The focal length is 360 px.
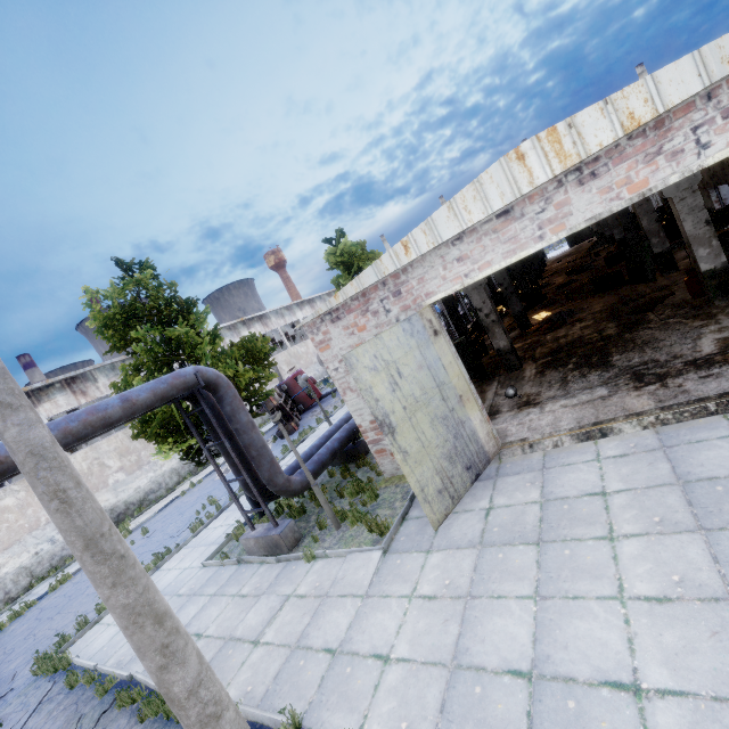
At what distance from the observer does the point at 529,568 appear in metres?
5.37

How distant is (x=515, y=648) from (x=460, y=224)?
682 cm

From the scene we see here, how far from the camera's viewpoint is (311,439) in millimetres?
19719

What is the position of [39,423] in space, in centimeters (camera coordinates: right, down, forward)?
(-353, 64, 396)

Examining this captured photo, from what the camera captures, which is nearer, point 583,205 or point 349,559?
point 583,205

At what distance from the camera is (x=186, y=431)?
11.0 meters

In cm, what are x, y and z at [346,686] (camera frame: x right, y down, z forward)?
(-24, 446, 505)

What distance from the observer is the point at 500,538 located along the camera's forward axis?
6.21 metres

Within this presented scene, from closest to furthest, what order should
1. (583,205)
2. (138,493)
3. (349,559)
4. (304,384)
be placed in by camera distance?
1. (583,205)
2. (349,559)
3. (138,493)
4. (304,384)

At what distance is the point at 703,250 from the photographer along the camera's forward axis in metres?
10.0

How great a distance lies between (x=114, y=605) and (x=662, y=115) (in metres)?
9.94

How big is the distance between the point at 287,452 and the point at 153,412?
31.5ft

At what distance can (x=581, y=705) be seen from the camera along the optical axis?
11.8ft

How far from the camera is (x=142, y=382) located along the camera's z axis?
35.7 ft

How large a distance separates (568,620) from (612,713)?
3.30 feet

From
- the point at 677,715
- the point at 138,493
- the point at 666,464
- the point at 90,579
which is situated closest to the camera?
the point at 677,715

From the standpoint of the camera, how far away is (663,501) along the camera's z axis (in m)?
5.31

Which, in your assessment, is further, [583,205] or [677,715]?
[583,205]

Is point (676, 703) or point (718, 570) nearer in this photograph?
point (676, 703)

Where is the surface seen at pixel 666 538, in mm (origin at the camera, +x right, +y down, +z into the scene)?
(3960, 2275, 4773)

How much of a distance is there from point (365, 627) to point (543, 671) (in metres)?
2.82

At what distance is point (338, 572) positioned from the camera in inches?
293

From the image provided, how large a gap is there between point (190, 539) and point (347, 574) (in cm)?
953
